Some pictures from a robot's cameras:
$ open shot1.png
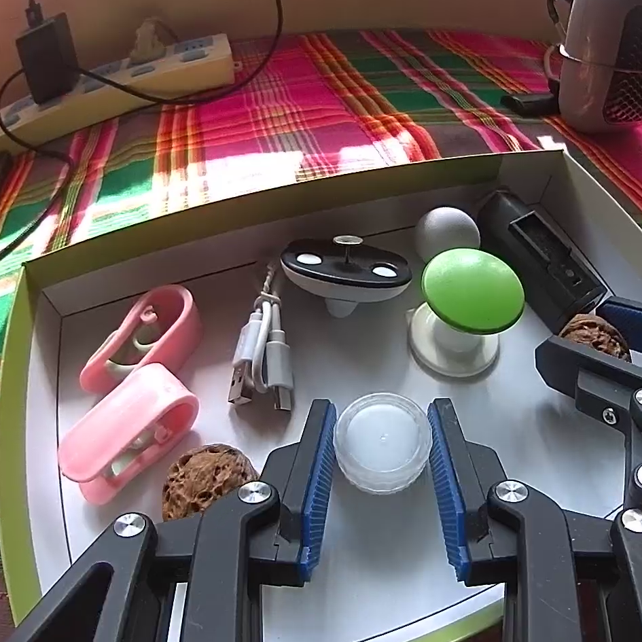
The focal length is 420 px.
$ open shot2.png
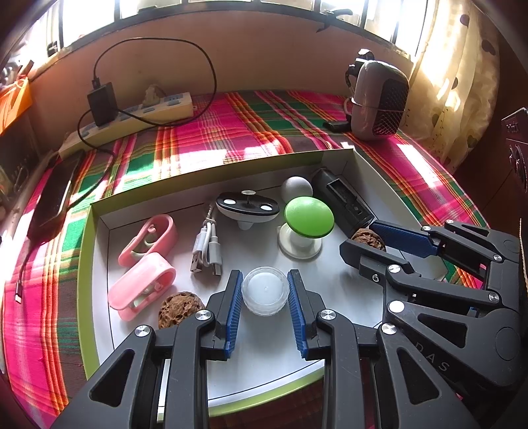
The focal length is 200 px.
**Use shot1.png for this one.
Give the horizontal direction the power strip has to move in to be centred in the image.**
Right.

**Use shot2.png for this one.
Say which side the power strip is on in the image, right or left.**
Left.

